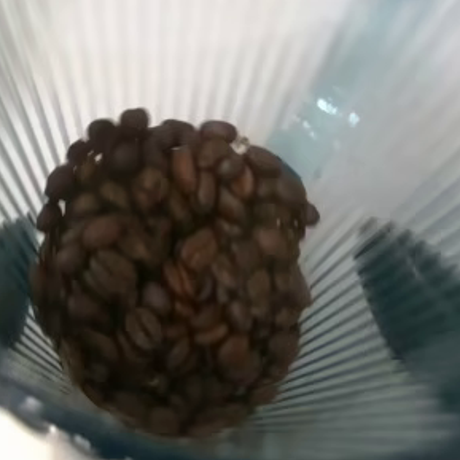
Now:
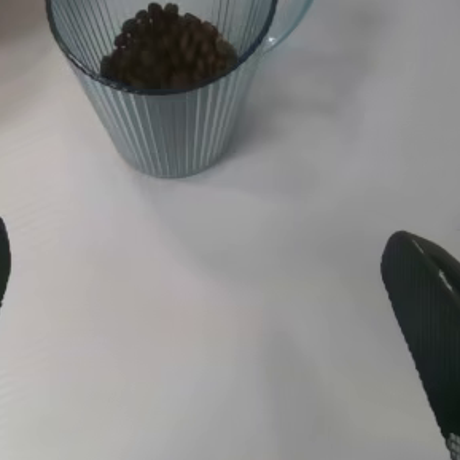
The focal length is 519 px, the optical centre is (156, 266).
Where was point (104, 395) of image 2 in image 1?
out of view
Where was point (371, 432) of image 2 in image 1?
out of view
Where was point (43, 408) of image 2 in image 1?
out of view
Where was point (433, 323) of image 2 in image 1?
on the gripper
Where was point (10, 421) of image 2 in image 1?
out of view
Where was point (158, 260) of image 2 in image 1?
out of view
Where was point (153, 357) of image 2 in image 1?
out of view
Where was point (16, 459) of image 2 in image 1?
out of view
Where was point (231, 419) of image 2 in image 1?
out of view
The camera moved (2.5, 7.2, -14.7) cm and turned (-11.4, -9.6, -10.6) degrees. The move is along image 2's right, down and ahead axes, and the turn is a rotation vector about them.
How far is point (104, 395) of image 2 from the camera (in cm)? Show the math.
Same point in image 1: out of view, so can't triangulate
Estimated depth ≈ 27.0 cm
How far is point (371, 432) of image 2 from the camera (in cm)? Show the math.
Same point in image 1: out of view, so can't triangulate
Estimated depth ≈ 26.0 cm
